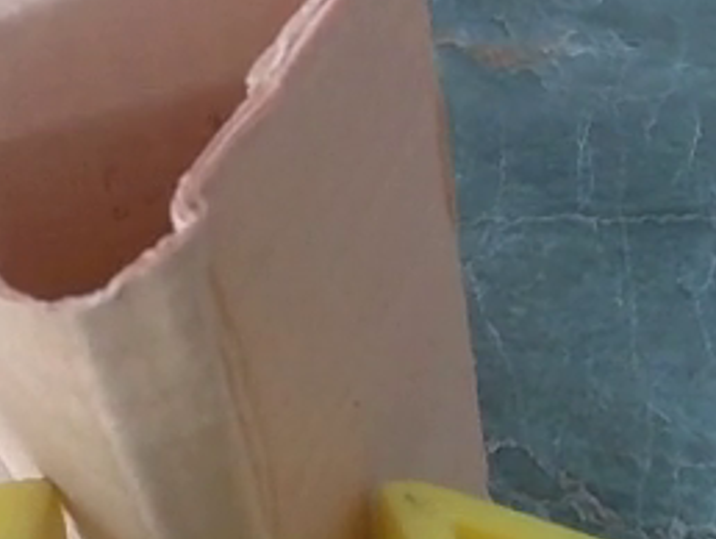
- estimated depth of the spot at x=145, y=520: 7.7 cm
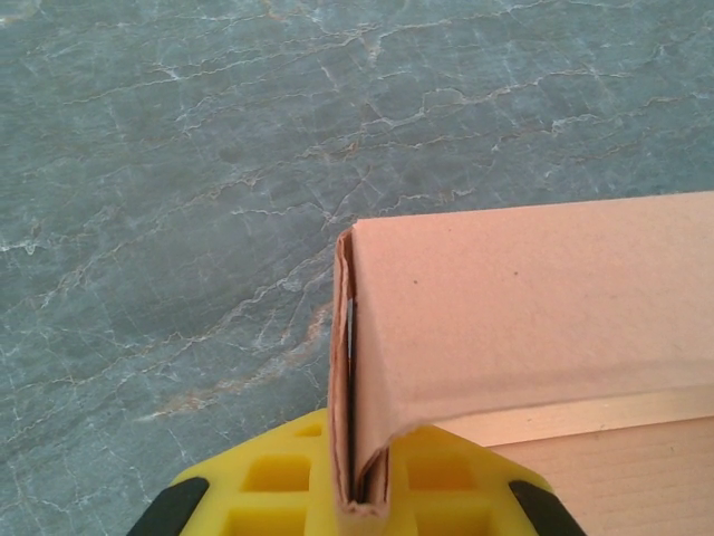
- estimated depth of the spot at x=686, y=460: 14.4 cm
